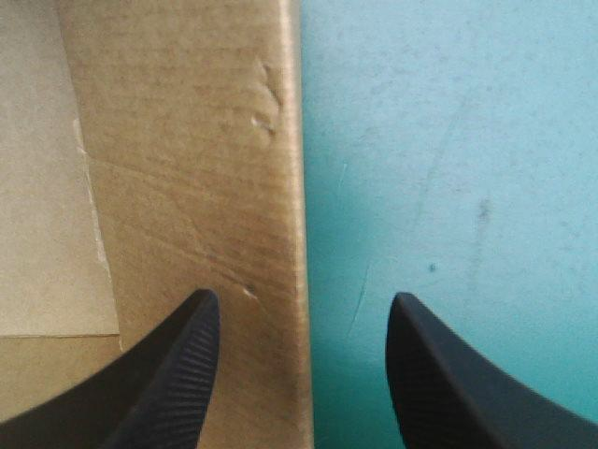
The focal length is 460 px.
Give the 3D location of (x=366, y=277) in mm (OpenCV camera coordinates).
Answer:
(35, 38, 233)

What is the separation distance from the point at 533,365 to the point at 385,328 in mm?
77

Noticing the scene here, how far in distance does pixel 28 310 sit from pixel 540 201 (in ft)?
0.86

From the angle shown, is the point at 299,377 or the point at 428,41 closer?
the point at 299,377

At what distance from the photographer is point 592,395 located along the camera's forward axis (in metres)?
0.24

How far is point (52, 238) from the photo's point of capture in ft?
0.76

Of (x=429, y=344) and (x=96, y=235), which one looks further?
(x=96, y=235)

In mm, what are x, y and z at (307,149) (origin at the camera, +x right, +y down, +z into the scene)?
(5, -26, 226)

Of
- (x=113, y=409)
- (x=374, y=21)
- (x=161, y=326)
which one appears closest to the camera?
(x=113, y=409)

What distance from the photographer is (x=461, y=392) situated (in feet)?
0.25

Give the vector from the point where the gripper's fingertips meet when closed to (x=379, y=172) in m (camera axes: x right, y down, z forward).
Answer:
(0.039, -0.047, 0.105)

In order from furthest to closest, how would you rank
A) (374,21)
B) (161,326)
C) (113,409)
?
(374,21), (161,326), (113,409)

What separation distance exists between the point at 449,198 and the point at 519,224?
3.7cm

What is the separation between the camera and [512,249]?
230mm

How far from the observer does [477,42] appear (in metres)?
0.22

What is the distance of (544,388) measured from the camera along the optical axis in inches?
9.38

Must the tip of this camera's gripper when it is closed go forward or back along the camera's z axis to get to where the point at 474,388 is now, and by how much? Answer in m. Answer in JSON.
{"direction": "back", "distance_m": 0.046}

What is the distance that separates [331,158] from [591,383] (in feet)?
0.58

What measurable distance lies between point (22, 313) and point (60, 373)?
41 mm

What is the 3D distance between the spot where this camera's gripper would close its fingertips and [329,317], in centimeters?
11.8

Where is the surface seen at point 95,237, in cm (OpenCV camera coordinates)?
(-10.1, 1.7, 23.2)

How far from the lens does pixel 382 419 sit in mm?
242

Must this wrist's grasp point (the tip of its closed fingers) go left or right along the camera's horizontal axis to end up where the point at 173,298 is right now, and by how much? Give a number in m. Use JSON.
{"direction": "left", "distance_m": 0.042}

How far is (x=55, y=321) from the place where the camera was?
238 mm

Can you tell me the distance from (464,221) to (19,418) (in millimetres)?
206

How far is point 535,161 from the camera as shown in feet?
0.74
